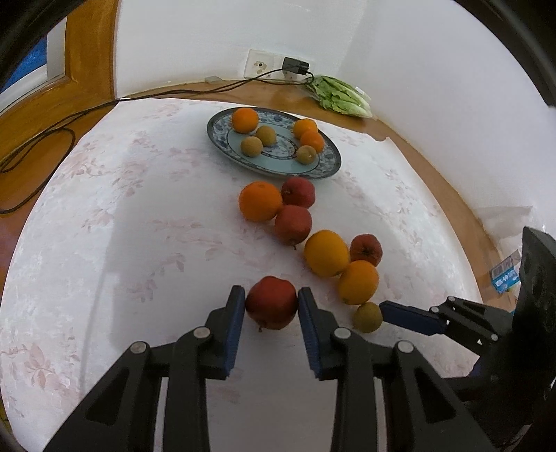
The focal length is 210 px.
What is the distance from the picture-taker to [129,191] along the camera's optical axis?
0.539ft

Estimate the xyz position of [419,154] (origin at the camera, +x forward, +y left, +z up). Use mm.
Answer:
(537, -495, 277)

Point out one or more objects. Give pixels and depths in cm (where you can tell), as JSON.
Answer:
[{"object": "small box", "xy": [506, 275]}, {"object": "red apple", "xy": [272, 303], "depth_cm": 11.2}, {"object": "black cable", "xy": [70, 118]}, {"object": "charger", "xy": [295, 65], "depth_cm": 42.7}, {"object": "blue patterned plate", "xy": [217, 134], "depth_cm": 23.2}]

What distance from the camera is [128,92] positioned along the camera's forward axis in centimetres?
29.5

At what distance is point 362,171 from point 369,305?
227mm

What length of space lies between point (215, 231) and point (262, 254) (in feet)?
0.136

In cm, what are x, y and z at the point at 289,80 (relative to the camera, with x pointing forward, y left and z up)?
(53.0, -6.2, 49.1)

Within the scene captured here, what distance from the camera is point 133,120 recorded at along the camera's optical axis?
236mm

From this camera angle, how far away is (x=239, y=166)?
8.70 inches

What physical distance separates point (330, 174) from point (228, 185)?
0.114 metres

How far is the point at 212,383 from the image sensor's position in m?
0.105

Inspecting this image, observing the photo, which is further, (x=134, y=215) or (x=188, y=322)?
(x=134, y=215)

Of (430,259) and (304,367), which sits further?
(430,259)

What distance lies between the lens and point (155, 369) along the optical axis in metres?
0.064

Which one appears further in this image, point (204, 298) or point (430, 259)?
point (430, 259)

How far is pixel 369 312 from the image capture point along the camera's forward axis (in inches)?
5.47

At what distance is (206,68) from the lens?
37.1 cm

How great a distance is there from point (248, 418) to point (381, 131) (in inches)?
26.74
